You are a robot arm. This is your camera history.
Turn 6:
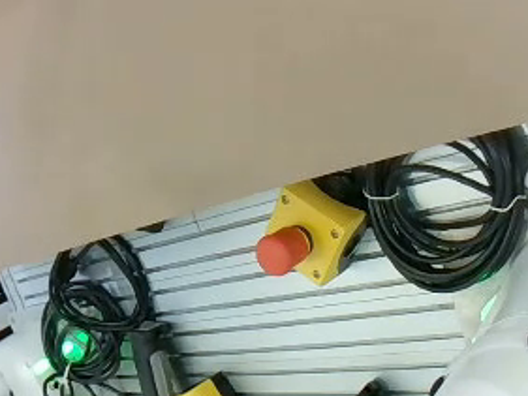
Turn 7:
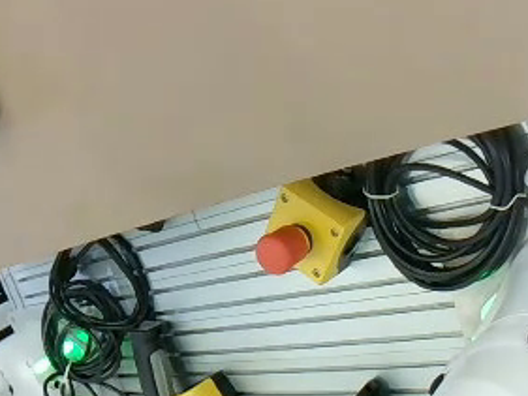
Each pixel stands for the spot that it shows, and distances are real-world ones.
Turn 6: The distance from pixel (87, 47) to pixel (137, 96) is 7.3 cm.
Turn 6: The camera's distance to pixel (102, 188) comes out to 64.1 cm.
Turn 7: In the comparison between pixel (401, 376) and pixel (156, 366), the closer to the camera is pixel (401, 376).
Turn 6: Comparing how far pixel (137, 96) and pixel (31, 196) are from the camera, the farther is pixel (31, 196).
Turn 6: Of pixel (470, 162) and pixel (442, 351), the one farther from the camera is pixel (442, 351).
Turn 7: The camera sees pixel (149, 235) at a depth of 83.9 cm.
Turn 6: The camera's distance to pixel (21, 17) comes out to 63.3 cm.
